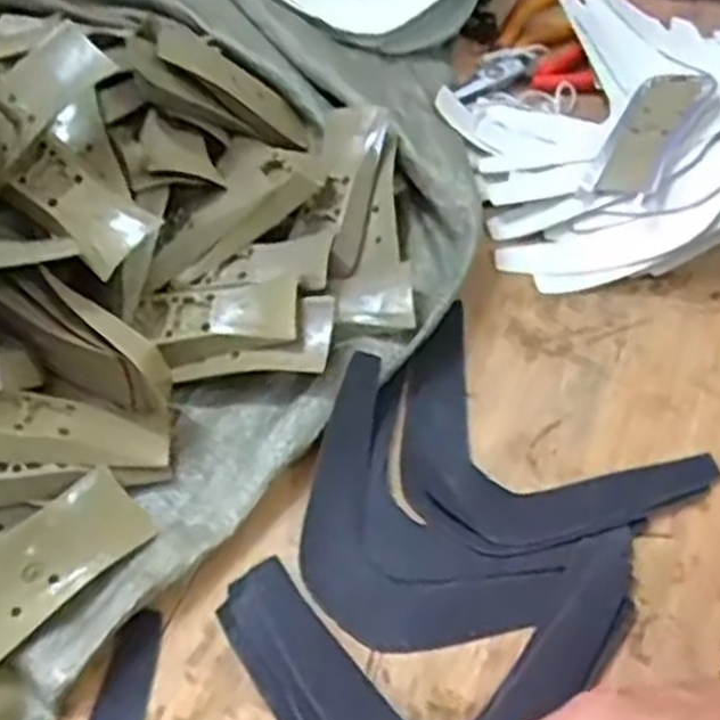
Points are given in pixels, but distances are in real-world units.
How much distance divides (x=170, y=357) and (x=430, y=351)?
137mm

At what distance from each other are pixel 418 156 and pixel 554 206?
0.275 feet

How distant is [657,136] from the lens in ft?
1.705

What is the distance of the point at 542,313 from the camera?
49.2 centimetres

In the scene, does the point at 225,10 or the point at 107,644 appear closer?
the point at 107,644

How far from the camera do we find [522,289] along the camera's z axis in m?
0.500

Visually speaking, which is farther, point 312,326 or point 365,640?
point 312,326

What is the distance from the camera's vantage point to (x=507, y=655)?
1.270 ft

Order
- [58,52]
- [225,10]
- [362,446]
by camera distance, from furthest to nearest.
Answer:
[225,10]
[58,52]
[362,446]

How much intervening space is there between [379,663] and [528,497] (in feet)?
0.349

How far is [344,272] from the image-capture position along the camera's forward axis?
489mm

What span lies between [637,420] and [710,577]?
0.087m

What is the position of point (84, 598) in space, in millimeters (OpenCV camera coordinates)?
(-127, 110, 412)

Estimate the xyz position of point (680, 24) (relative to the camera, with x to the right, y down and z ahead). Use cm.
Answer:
(21.2, -22.1, 58.7)

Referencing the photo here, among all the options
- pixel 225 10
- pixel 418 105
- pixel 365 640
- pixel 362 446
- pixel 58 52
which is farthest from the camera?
pixel 225 10

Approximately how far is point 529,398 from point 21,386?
0.258m

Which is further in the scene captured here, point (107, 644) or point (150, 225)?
point (150, 225)

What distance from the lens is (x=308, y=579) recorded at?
413 mm

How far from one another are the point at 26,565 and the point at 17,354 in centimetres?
11.1

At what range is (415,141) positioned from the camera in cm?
52.3

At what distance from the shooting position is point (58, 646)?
39.6cm

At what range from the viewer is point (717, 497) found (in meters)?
0.421

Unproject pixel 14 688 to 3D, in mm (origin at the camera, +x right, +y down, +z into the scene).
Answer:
(-152, 145, 392)
